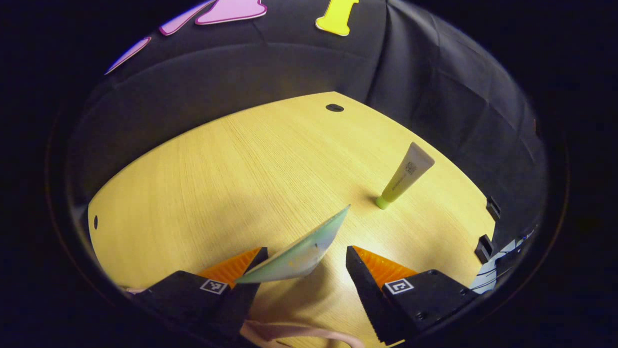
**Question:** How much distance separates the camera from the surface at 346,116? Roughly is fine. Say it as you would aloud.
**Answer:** Forty-two centimetres

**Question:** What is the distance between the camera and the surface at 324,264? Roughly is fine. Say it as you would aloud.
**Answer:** Seventeen centimetres

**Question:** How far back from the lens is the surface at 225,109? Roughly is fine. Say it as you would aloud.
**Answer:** Thirty-four centimetres

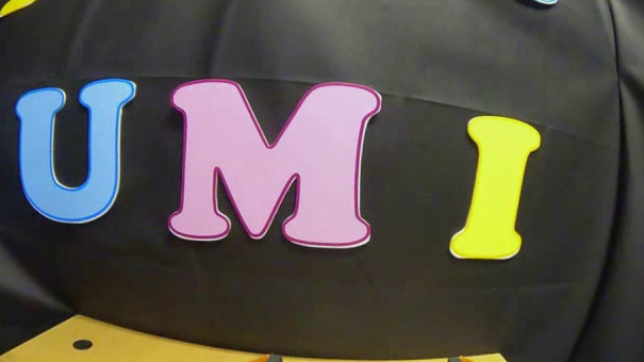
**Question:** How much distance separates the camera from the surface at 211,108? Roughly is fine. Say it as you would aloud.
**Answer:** Fifty-five centimetres

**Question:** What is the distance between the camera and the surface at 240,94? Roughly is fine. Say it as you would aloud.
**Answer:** Fifty-five centimetres

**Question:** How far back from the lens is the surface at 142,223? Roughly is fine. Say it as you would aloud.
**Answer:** Fifty-six centimetres

